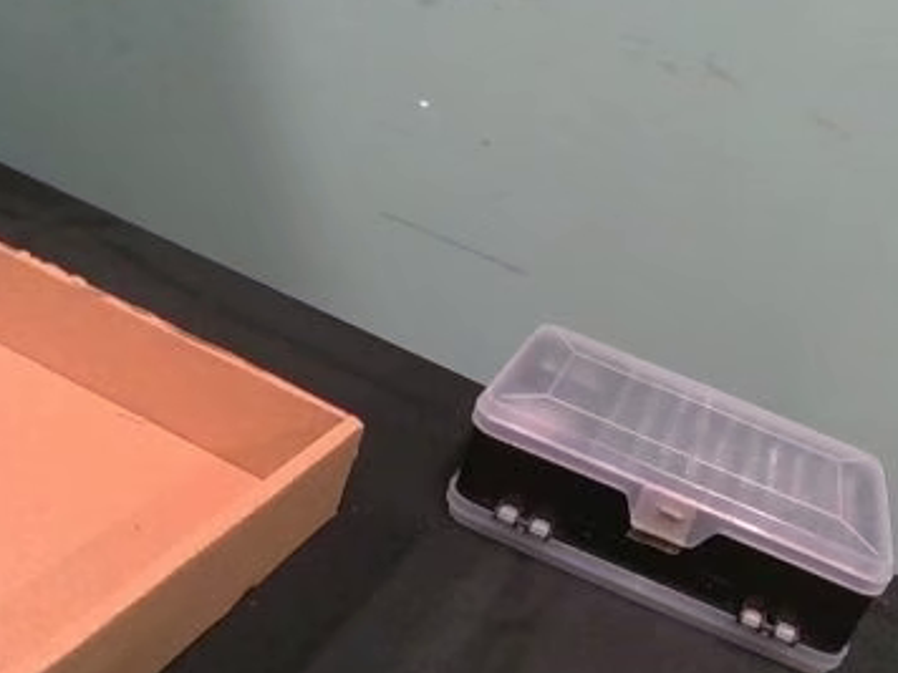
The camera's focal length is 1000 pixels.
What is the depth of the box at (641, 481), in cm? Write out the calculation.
Actual size ~ 15.3 cm
Opposite edges: (475, 411), (887, 584)
Apparent size = sqrt((887 - 475)**2 + (584 - 411)**2) = 447 px
Distance from the camera = focal length * actual size / apparent size = 1000 * 15.3 / 447 = 34.2 cm
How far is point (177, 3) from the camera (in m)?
0.75
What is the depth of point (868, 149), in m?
0.62
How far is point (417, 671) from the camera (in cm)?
30.5
